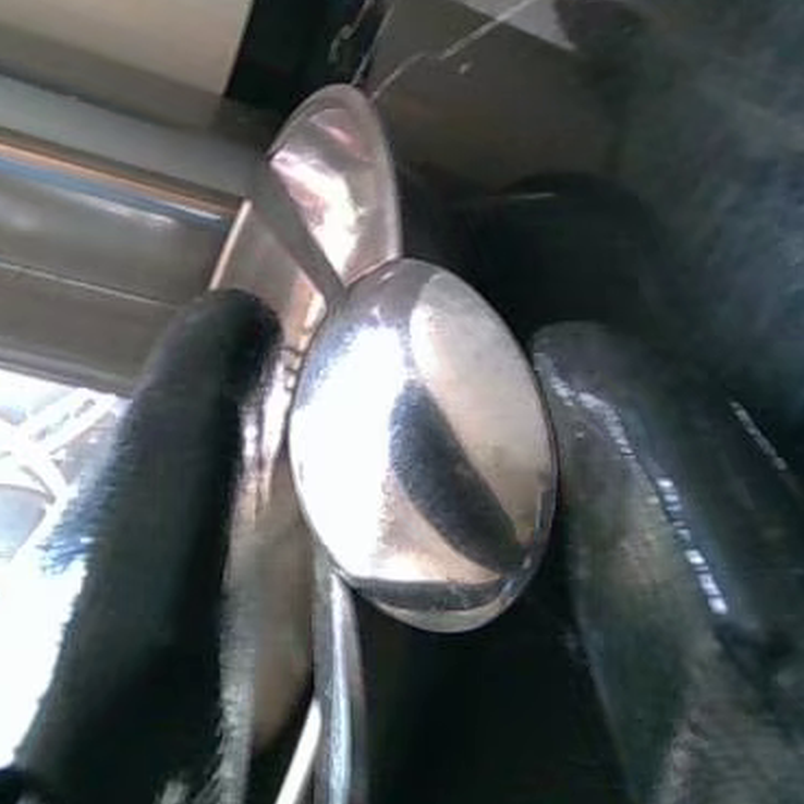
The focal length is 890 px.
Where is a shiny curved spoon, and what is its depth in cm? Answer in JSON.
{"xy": [419, 441], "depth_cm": 9.9}
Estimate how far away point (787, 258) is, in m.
0.099
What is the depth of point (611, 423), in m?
0.079
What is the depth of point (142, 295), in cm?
33.7
